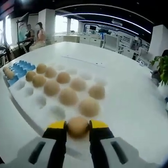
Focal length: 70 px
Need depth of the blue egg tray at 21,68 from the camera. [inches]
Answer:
9.5 inches
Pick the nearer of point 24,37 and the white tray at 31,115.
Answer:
The white tray at 31,115
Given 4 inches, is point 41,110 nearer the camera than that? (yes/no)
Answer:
No
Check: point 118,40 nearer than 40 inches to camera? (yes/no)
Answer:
No
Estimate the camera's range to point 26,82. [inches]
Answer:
7.2 inches
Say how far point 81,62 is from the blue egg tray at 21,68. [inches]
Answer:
12.6 inches
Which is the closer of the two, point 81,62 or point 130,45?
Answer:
Point 81,62
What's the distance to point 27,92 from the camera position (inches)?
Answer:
6.2 inches
